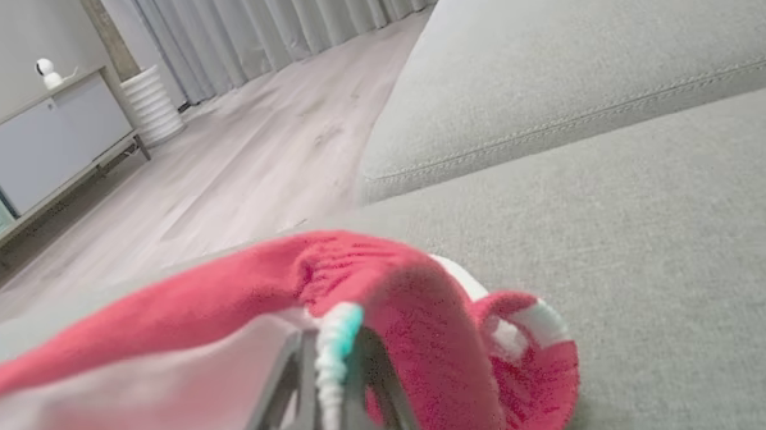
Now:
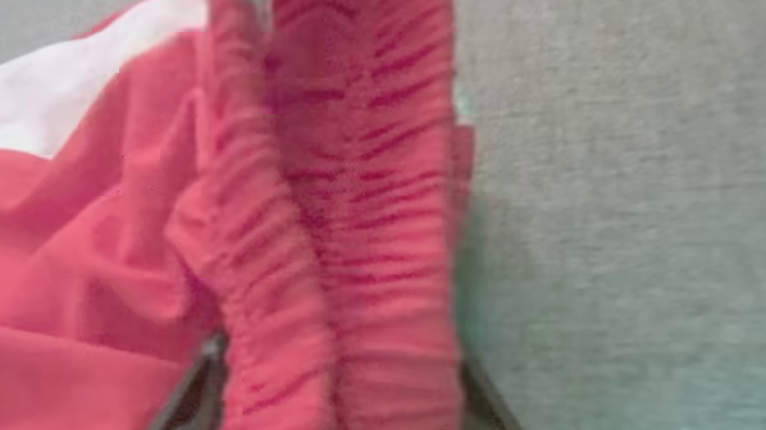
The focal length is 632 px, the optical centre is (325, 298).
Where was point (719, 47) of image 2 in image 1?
[600, 296]
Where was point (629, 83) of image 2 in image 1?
[559, 315]
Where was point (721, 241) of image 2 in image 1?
[596, 381]
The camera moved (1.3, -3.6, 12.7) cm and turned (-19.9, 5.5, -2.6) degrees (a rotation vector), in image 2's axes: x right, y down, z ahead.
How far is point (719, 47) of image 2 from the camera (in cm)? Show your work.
Match in image 1: (600, 296)
Lens distortion: small
Without the rotation = (600, 296) rotated by (19.9, -5.5, 2.6) degrees = (549, 83)
Parallax in x = 549 - 719 = -170 px
Pixels from centre = 549 - 325 = 224 px
Depth = (focal length * move right - pixels from centre * move ahead) / parallax = (632 * 1.3 - 224 * 12.7) / (-170) = (821.6 - 2844.8) / (-170) = -2023.2 / (-170) = 11.9 cm
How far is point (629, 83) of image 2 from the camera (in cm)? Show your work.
Match in image 1: (559, 315)
Lens distortion: small
Without the rotation = (559, 315) rotated by (19.9, -5.5, 2.6) degrees = (505, 101)
Parallax in x = 505 - 629 = -124 px
Pixels from centre = 505 - 325 = 180 px
Depth = (focal length * move right - pixels from centre * move ahead) / parallax = (632 * 1.3 - 180 * 12.7) / (-124) = (821.6 - 2286) / (-124) = -1464.4 / (-124) = 11.8 cm
